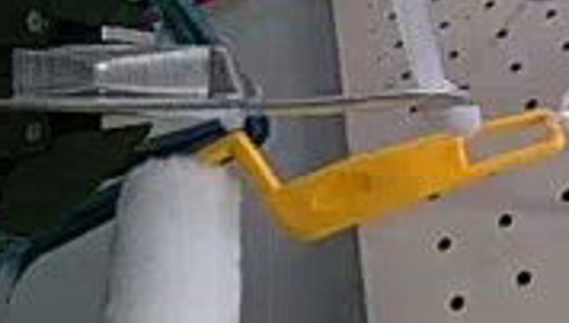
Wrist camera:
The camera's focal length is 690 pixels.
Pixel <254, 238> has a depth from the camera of four hundred eighteen millimetres.
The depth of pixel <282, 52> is five hundred eighteen millimetres.
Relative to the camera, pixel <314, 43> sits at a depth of five hundred three millimetres.
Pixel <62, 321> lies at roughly four hundred forty-seven millimetres from the camera.
